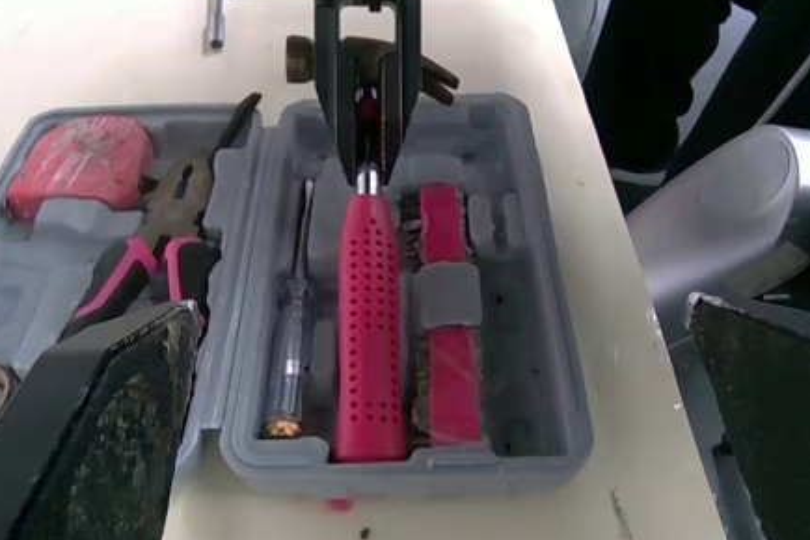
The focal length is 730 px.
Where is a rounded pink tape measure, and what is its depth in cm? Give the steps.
Position in the image: (69, 164)
Endpoints: (17, 173), (153, 158)
Span in the image = sqrt((153 - 17)^2 + (173 - 158)^2) = 137 px
Physical span ≈ 6.3 cm
Distance = focal length * physical span / span in the image = 730 * 6.3 / 137 = 33.6 cm
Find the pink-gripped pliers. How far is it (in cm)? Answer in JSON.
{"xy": [151, 239], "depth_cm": 30.7}
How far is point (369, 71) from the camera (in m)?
0.275
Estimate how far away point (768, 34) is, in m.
0.767
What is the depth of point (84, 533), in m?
0.064
